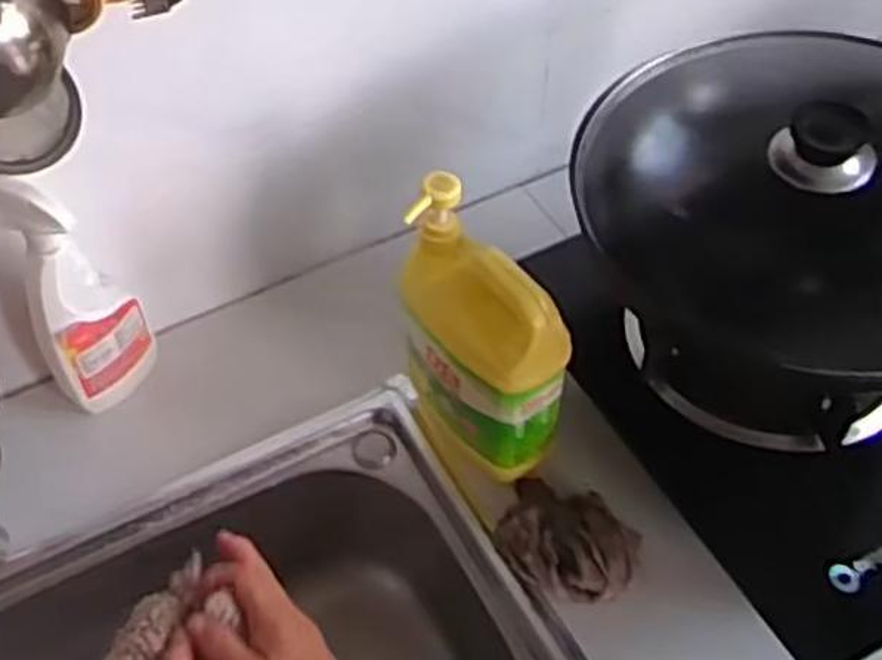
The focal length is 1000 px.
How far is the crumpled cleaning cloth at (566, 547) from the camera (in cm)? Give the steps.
Endpoints: (503, 513), (634, 572)
Actual size ~ 11.4 cm
Size in pixels = sqrt((634 - 503)**2 + (572 - 513)**2) = 144 px
Distance = focal length * actual size / size in pixels = 1000 * 11.4 / 144 = 79.2 cm
